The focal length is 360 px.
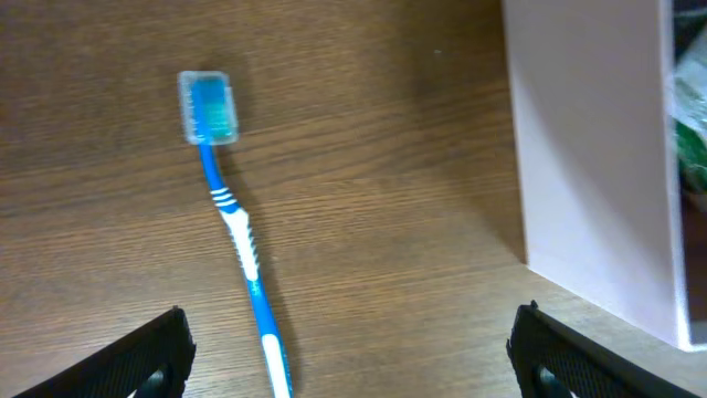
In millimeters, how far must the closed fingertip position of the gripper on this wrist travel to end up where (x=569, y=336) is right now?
51

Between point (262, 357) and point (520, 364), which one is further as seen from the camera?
point (262, 357)

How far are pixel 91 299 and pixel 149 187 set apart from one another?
0.236 feet

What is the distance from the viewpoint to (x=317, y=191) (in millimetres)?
197

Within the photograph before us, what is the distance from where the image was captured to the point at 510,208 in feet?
0.66

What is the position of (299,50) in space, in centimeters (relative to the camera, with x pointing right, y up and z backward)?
(-2.9, 8.0, -19.1)

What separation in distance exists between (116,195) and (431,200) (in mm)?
172

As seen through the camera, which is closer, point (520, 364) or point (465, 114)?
point (520, 364)

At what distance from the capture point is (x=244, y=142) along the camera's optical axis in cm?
19.4

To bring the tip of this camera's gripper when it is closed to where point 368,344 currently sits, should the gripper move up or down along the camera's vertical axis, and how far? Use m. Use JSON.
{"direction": "down", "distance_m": 0.049}

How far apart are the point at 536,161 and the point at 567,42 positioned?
5.9 centimetres

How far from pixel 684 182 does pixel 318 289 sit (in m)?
0.21

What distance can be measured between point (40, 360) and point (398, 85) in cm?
25.2

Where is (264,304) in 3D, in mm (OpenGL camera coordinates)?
(-50, -58, -198)

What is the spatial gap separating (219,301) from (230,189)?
63 millimetres

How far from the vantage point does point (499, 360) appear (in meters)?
0.21

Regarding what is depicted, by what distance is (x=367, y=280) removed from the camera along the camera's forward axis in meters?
0.20

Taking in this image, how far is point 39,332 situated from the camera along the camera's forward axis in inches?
7.83

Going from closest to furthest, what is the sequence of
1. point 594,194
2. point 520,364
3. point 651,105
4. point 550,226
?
1. point 520,364
2. point 651,105
3. point 594,194
4. point 550,226

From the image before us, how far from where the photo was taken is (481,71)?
0.20m

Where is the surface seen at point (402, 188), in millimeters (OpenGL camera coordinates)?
(27, 6, -199)

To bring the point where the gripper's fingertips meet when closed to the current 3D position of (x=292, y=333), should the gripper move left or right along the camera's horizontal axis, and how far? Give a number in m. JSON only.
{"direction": "left", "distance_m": 0.035}

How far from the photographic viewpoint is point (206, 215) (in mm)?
196

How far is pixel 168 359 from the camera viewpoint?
0.275 ft

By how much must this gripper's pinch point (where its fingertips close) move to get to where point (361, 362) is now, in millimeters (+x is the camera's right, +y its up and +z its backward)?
(5, -60, -111)

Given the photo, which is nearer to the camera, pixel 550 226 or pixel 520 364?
pixel 520 364

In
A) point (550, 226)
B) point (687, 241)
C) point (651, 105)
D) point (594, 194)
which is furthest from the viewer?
point (687, 241)
